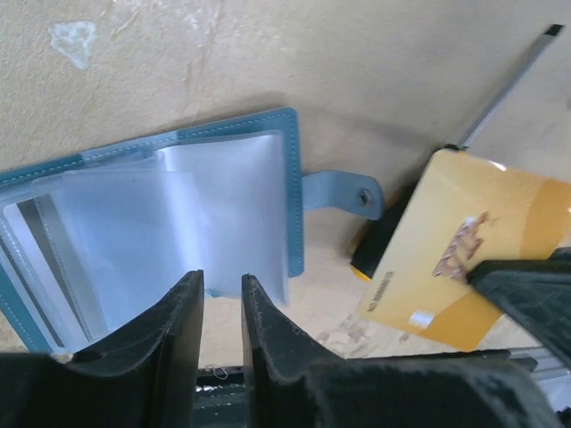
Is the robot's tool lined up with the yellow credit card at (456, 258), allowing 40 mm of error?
No.

